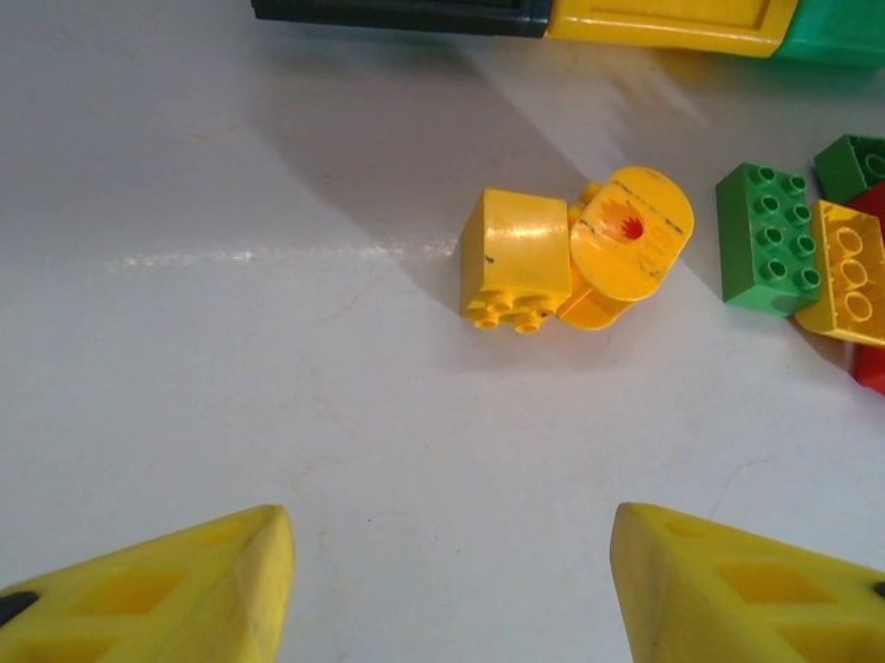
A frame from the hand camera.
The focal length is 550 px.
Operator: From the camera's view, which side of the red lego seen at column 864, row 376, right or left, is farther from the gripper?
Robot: Right
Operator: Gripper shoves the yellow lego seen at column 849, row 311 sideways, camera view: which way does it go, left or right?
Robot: Right
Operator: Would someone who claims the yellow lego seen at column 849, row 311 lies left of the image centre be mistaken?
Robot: Yes
